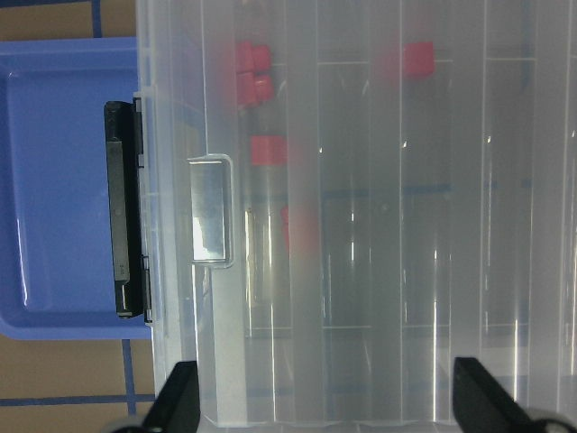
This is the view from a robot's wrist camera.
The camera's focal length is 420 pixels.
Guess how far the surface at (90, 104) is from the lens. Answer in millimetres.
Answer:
473 mm
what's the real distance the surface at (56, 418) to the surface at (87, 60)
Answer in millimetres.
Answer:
423 mm
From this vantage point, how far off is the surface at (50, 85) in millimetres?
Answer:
471 mm
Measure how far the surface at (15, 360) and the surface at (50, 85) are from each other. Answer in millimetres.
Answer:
328 mm
